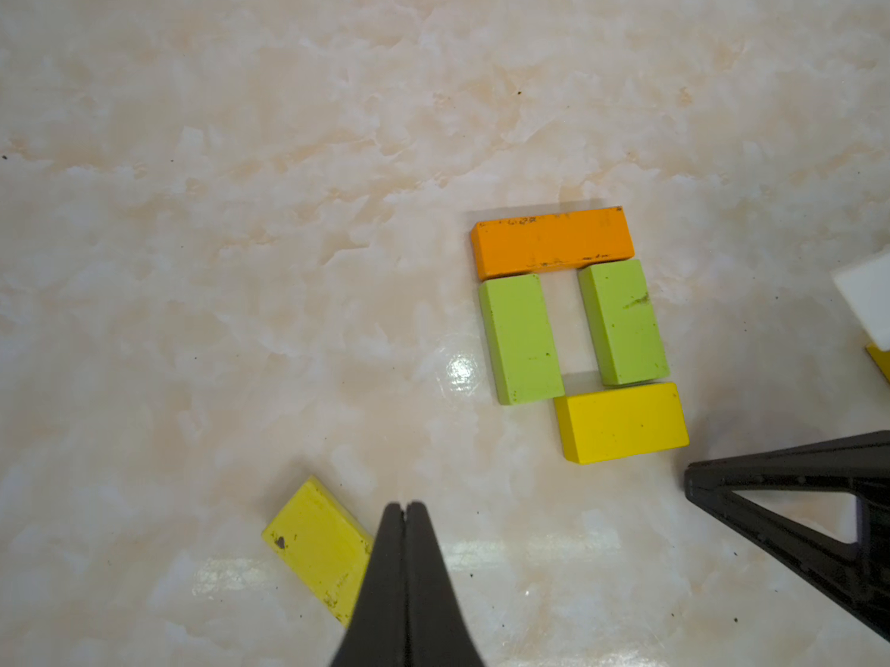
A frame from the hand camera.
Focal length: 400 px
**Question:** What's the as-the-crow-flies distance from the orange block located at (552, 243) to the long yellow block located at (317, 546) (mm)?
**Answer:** Just about 179 mm.

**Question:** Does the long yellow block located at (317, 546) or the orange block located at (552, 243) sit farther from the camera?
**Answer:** the orange block

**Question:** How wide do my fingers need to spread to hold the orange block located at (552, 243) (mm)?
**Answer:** Somewhere near 30 mm.

